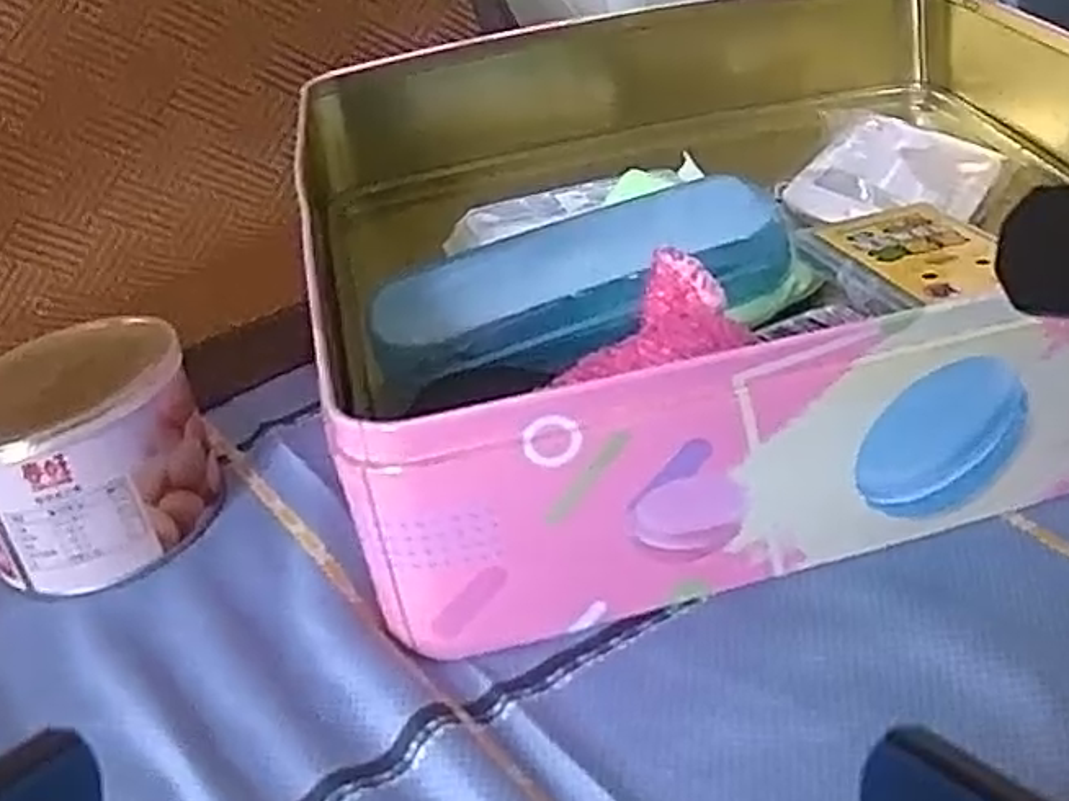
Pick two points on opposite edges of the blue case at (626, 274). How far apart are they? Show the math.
True size ≈ 13.8 cm
Edge pixels: (374, 356), (783, 224)
Apparent size = √((783 - 374)² + (356 - 224)²) = 430 px
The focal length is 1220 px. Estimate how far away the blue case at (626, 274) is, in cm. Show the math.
Depth = focal length · true size / apparent size = 1220 · 13.8 / 430 = 39.2 cm
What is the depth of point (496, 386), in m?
0.368
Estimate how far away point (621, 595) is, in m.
0.293
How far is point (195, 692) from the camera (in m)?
0.299
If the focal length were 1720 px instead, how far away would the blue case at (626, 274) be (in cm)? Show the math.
Depth = focal length · true size / apparent size = 1720 · 13.8 / 430 = 55.2 cm
